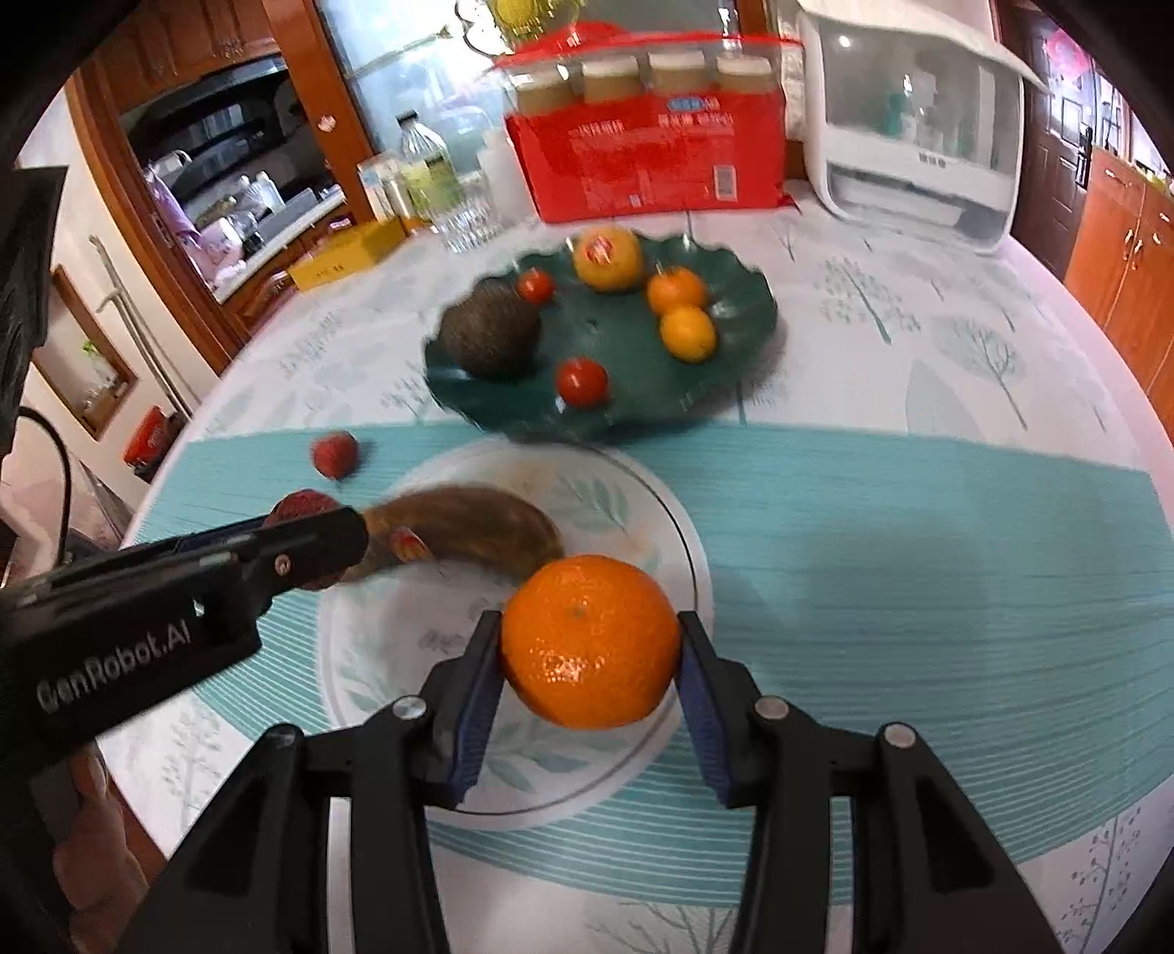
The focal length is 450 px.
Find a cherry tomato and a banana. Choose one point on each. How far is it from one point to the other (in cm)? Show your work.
Cherry tomato: at (580, 379), depth ~ 23.9 cm
Banana: at (491, 528), depth ~ 19.3 cm
Offset in the image plane ~ 8.8 cm
Depth offset = 23.9 - 19.3 = 4.6 cm
Total distance = sqrt(offset in the image plane**2 + depth offset**2) = sqrt(8.8**2 + 4.6**2) = 9.9 cm
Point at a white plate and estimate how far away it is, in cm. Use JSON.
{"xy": [385, 630], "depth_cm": 20.5}
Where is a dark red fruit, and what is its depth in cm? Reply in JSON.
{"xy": [336, 452], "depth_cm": 25.8}
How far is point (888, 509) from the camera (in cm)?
18.6
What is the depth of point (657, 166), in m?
0.37
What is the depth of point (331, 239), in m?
0.56
